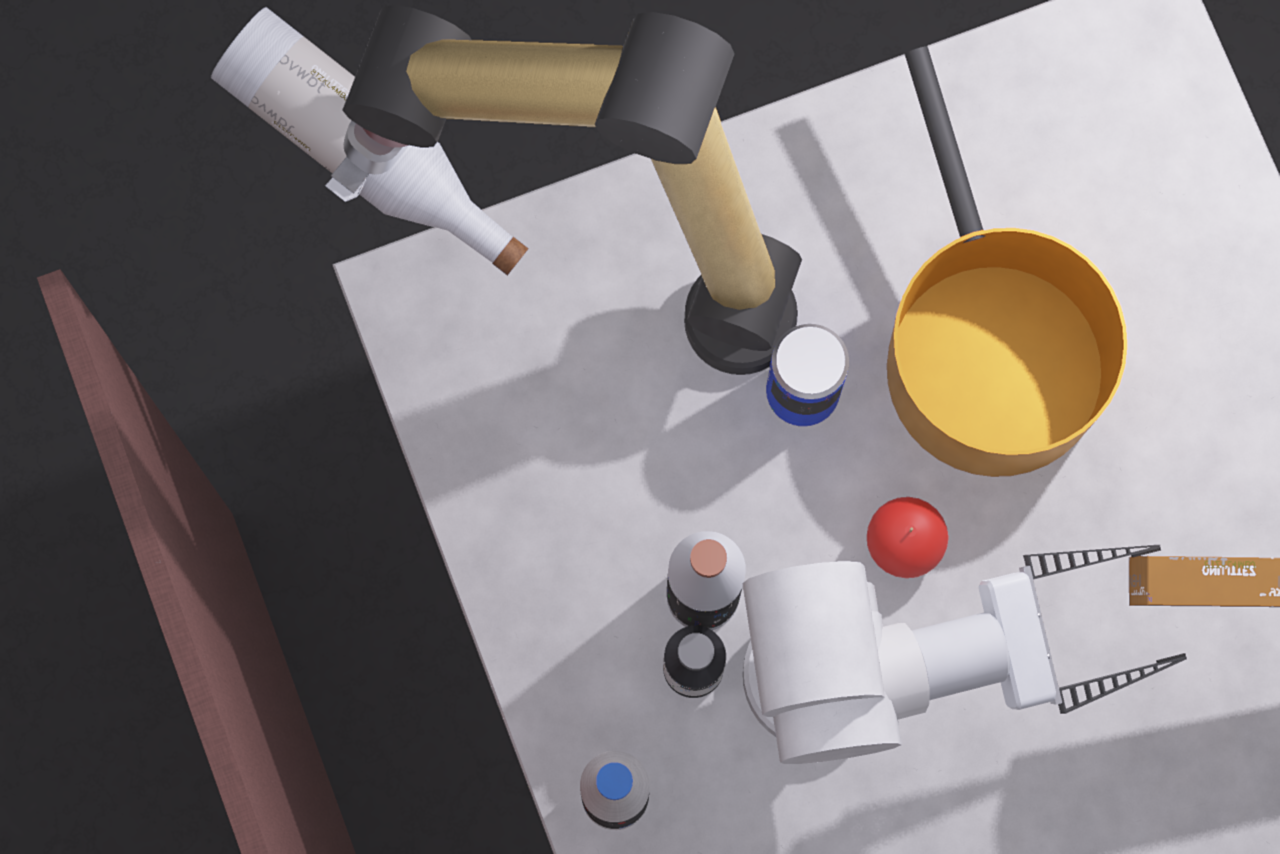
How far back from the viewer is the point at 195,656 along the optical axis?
2457mm

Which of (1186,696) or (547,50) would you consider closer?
(547,50)

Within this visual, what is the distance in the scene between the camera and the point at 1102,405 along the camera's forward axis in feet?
8.707

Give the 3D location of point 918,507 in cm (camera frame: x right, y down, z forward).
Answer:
(24.1, 7.0, 265.8)

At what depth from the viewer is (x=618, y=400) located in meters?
2.737

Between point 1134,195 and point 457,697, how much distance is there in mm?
1158

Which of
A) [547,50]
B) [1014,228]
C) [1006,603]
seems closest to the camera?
[547,50]

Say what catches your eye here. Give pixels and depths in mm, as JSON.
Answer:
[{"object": "bottle", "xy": [615, 790], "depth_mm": 2520}]

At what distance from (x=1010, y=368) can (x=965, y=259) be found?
0.351 ft

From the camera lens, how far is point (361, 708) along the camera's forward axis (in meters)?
3.571

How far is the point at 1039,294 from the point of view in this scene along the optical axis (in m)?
2.754

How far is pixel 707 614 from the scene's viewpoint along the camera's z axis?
8.514 ft

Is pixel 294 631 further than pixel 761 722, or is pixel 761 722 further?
pixel 294 631

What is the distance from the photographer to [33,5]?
3.747 m

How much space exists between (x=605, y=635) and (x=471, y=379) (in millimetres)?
259

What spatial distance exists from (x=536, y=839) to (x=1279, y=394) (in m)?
1.170

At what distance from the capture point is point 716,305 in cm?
260.3

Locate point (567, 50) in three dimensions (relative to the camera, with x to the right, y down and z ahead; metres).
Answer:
(-0.052, -0.272, 2.219)
